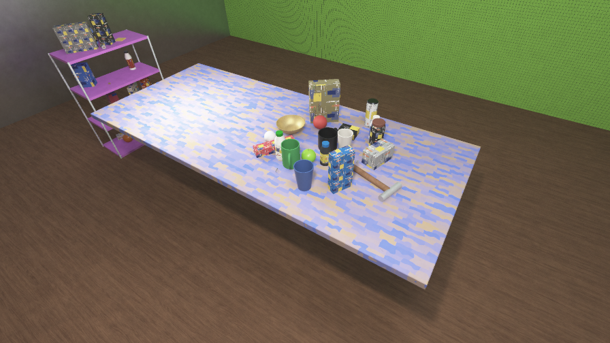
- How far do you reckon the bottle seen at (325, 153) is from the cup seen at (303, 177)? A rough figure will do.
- Around 0.2 meters
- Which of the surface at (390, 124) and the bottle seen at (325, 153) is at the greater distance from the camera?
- The surface at (390, 124)
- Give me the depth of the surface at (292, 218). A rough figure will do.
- Around 1.1 meters
